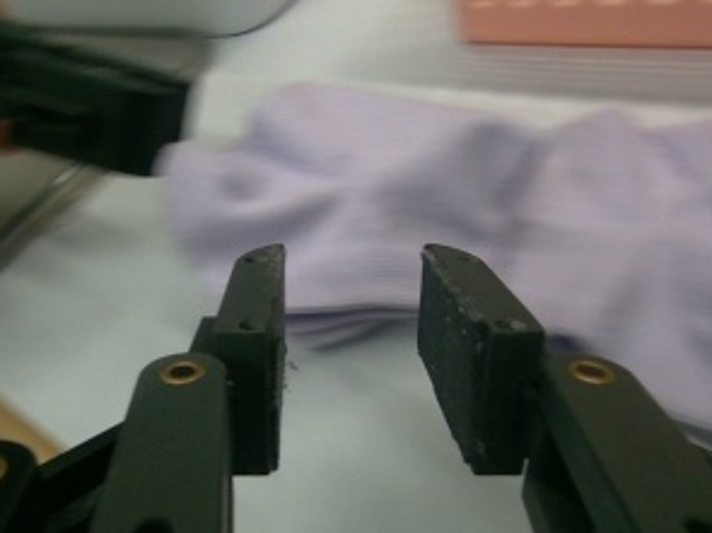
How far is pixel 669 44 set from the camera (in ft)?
0.63

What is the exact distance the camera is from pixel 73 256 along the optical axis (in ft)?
0.66

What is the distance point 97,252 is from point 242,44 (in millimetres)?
150

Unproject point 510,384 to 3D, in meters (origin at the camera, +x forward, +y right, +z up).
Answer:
(0.071, 0.020, -0.016)

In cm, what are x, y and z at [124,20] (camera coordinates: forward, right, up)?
(31.4, -14.4, 15.4)

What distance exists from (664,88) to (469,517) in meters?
0.15

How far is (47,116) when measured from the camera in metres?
0.12

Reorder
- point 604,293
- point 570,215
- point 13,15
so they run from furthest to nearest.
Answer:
point 13,15
point 570,215
point 604,293

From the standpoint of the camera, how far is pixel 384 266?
0.391 feet

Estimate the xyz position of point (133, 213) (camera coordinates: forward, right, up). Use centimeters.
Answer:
(21.0, -9.2, 2.2)

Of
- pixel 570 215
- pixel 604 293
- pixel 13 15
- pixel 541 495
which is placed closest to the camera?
pixel 541 495

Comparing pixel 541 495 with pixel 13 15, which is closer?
pixel 541 495

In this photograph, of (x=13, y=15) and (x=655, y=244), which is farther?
(x=13, y=15)

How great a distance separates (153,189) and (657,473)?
0.679ft

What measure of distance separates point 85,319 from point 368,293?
116mm

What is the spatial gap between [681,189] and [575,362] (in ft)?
0.33

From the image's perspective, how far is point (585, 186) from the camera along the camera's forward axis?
148 mm

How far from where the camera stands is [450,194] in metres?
0.13

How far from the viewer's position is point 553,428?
65mm

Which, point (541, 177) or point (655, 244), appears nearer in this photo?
point (655, 244)

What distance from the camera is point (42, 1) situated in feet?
1.10

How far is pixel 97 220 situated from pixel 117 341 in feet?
0.23

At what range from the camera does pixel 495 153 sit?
14.3 cm
